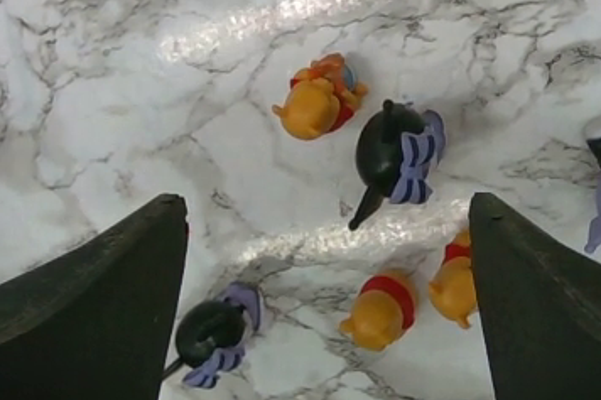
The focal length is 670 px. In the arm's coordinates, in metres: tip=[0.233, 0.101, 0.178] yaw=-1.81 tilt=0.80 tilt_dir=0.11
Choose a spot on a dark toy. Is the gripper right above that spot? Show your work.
Dark toy: at (402, 142)
Spot straight below the gripper: (437, 133)
Offset right in the picture ≈ -0.012 m
Offset up in the picture ≈ -0.003 m
Picture right, in the arm's axes = (cos(yaw), sin(yaw)) = (cos(-1.81), sin(-1.81)) = (-0.237, -0.972)
Picture up, in the arm's axes = (-sin(yaw), cos(yaw)) = (0.972, -0.237)
Move = offset right × picture right + offset up × picture up = -0.012 × (-0.237, -0.972) + (-0.003) × (0.972, -0.237) = (0.000, 0.012) m
New position = tip + move = (0.233, 0.101) + (0.000, 0.012) = (0.233, 0.113) m
Length of the move = √(0.000² + 0.012²) = 0.012 m
Lined up (within 0.02 m)? 0.012 < 0.02, so yes
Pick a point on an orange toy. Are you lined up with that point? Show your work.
Orange toy: at (384, 311)
Spot straight below the gripper: (437, 133)
Offset right in the picture ≈ -0.026 m
Offset up in the picture ≈ -0.082 m
Picture right, in the arm's axes = (cos(yaw), sin(yaw)) = (cos(-1.81), sin(-1.81)) = (-0.237, -0.972)
Picture up, in the arm's axes = (-sin(yaw), cos(yaw)) = (0.972, -0.237)
Move = offset right × picture right + offset up × picture up = -0.026 × (-0.237, -0.972) + (-0.082) × (0.972, -0.237) = (-0.074, 0.045) m
New position = tip + move = (0.233, 0.101) + (-0.074, 0.045) = (0.159, 0.146) m
Length of the move = √((-0.074)² + 0.045²) = 0.087 m
Lined up (within 0.02 m)? 0.087 ≥ 0.02, so no
